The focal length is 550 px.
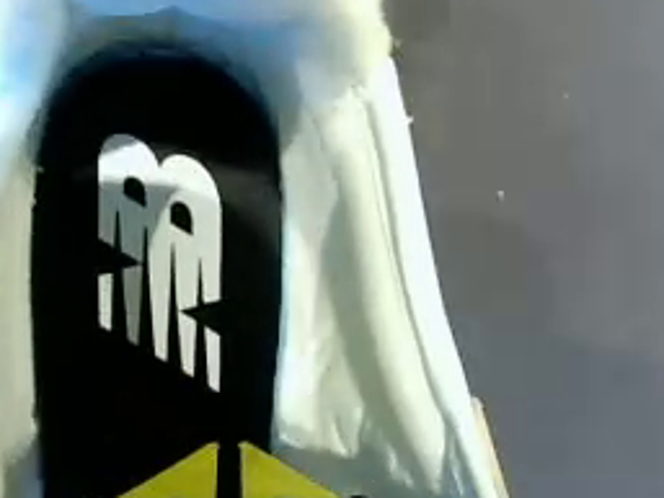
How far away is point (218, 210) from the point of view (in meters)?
0.123

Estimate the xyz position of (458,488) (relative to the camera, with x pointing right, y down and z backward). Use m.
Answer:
(0.022, 0.039, -0.082)

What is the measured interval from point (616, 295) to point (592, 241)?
28 millimetres

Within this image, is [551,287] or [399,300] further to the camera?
[551,287]

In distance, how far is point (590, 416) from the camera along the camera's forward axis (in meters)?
0.214

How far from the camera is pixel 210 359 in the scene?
0.401 ft

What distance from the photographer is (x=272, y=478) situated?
99 mm

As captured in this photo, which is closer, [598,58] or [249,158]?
[249,158]

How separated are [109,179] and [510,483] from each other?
0.187 m

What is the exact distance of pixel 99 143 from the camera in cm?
11.2

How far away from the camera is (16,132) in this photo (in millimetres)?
71

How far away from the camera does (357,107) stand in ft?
0.269

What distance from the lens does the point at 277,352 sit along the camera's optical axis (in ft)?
0.387

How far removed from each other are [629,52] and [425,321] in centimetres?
22.7

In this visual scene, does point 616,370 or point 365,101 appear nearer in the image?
point 365,101

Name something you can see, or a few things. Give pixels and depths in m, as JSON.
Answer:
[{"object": "black insole", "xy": [148, 261], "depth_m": 0.117}]

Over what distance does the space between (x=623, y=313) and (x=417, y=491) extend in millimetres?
178

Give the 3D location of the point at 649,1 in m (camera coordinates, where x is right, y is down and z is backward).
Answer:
(0.184, -0.134, -0.244)
